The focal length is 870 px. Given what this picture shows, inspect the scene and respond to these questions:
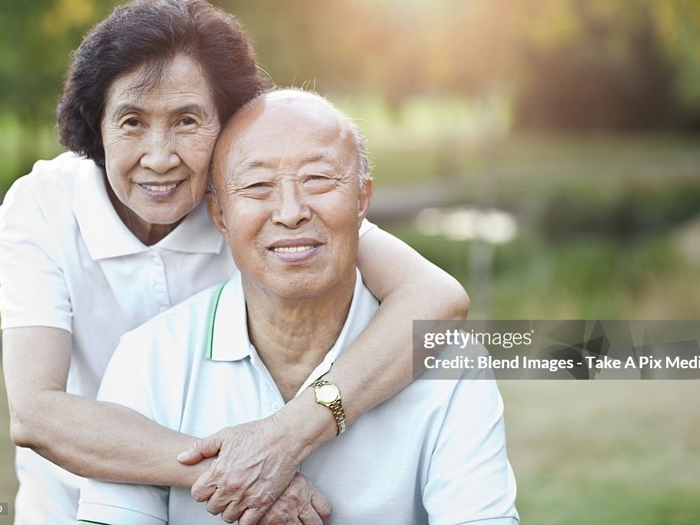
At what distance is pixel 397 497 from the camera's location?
2.16 metres

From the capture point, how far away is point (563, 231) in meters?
13.2

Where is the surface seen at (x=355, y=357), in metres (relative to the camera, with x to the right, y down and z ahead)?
(0.01, 0.23, 2.14)

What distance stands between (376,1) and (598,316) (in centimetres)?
422

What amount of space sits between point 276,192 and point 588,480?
14.3 ft

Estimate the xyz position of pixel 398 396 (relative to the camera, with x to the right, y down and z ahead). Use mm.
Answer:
(124, 342, 2227)

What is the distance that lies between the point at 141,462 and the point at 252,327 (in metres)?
0.46

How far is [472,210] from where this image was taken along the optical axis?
13.4m

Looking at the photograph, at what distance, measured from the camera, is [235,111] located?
2331mm

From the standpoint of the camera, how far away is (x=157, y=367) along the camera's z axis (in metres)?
2.22

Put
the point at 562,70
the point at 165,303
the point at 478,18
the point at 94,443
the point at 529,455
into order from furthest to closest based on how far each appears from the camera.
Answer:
the point at 562,70
the point at 478,18
the point at 529,455
the point at 165,303
the point at 94,443

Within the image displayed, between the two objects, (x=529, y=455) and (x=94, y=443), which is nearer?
(x=94, y=443)

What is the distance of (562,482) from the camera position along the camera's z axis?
226 inches

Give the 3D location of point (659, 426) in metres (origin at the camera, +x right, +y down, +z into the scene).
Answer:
(2.45, 1.30, 6.91)

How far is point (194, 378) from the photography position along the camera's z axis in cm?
220

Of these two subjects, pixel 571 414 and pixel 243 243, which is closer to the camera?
pixel 243 243

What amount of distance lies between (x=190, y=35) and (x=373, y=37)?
26.1 feet

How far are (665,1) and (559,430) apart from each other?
5001 millimetres

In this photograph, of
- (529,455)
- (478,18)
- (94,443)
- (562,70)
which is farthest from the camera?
(562,70)

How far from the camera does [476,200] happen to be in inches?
531

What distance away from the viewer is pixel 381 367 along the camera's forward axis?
2.14m

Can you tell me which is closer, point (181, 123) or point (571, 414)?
point (181, 123)

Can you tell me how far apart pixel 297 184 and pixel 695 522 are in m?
3.83
